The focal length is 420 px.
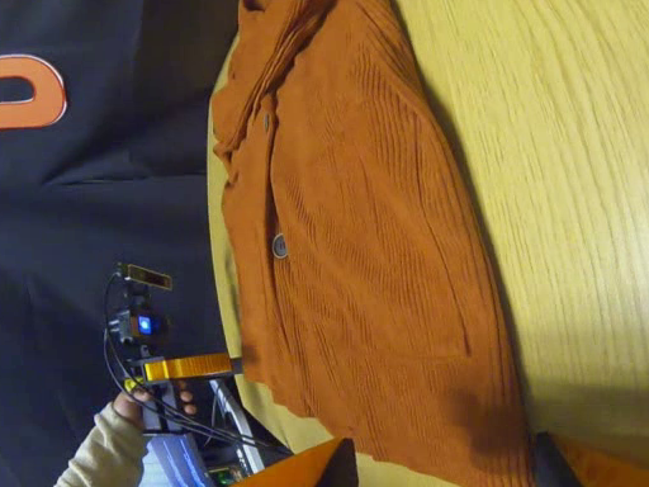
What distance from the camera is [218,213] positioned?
2.542 ft

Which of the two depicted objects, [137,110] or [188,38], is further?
[137,110]

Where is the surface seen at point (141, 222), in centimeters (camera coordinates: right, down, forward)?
(-54.3, -7.2, 110.8)

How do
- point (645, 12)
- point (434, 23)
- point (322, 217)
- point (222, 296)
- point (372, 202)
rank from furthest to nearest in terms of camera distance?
point (222, 296), point (322, 217), point (372, 202), point (434, 23), point (645, 12)

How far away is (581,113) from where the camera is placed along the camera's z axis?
0.100 m

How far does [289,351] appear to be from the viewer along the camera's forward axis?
332mm

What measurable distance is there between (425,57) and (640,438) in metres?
0.196

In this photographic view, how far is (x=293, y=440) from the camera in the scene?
443 mm

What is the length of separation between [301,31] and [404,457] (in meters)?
0.344

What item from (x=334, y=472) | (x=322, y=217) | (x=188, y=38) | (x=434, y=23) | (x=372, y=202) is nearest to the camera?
(x=334, y=472)

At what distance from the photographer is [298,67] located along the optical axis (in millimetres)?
315

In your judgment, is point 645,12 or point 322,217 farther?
point 322,217

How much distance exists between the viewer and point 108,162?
0.998m

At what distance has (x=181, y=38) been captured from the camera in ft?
2.070

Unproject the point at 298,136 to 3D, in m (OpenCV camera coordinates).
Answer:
(-0.023, -0.092, 0.304)

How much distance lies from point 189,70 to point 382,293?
2.570 ft

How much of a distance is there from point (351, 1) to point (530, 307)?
227 millimetres

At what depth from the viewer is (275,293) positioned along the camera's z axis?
34.4cm

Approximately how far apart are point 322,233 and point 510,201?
0.487ft

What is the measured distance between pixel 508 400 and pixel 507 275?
0.053 meters

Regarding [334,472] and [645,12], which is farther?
[334,472]

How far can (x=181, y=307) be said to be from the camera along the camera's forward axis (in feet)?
4.279

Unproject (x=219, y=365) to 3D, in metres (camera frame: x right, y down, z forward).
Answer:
(-0.154, 0.184, 0.532)
